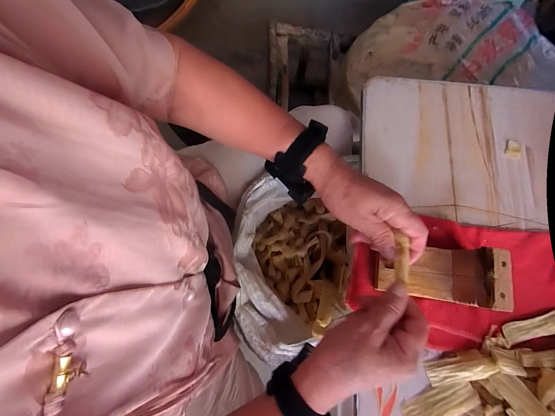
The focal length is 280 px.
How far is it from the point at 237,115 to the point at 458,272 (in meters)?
0.292

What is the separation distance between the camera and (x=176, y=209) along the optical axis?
0.708ft

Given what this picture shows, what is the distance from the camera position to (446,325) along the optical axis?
0.330 m

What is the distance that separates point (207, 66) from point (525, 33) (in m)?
0.671

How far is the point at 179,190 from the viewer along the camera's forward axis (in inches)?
8.84

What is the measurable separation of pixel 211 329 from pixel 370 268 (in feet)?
0.639

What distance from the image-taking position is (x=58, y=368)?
0.469ft

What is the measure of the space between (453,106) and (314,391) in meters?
0.407

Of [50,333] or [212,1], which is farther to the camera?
[212,1]

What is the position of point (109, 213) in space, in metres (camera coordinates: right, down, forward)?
(-0.101, 0.003, 0.168)

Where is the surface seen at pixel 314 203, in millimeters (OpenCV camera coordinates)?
(74, -8, 558)

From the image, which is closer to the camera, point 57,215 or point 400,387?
point 57,215

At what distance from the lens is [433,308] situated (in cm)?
33.2

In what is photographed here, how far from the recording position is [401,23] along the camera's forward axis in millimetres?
627

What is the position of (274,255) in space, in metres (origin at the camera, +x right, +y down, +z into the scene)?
(-0.005, 0.087, 0.518)

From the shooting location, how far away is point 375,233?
0.940 feet

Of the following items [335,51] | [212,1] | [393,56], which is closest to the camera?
[393,56]

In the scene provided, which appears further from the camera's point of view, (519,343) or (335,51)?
(335,51)

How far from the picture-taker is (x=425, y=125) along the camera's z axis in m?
0.396

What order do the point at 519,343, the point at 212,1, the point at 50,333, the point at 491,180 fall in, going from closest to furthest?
the point at 50,333 < the point at 519,343 < the point at 491,180 < the point at 212,1

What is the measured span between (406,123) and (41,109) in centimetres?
40.2

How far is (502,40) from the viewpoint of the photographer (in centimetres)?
58.0

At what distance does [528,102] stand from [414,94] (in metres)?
0.163
